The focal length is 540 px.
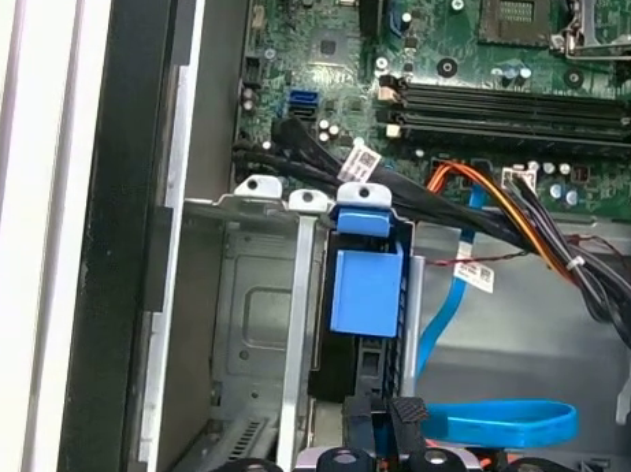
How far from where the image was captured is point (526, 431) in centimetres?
16.1

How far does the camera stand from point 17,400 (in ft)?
1.124

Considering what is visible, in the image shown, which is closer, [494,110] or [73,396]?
[73,396]

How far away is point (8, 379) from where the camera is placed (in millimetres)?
344

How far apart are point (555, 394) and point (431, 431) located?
0.194m

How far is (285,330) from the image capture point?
330 mm

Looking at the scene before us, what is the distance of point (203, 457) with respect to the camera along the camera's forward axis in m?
0.261

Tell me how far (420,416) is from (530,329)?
0.205 meters

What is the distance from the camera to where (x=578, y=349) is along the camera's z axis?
0.320 m

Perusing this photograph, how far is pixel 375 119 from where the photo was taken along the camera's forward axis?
0.300 meters

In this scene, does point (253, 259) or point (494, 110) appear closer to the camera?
point (494, 110)

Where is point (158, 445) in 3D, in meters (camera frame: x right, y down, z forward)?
(-0.047, 0.063, 0.167)

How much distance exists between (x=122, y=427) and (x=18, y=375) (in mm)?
223

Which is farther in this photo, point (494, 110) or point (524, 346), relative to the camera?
point (524, 346)

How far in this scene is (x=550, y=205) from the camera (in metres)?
0.305

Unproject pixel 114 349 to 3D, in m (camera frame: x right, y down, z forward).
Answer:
(-0.058, 0.033, 0.161)

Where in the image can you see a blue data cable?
(500,422)

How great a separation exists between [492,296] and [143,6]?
25.0 cm
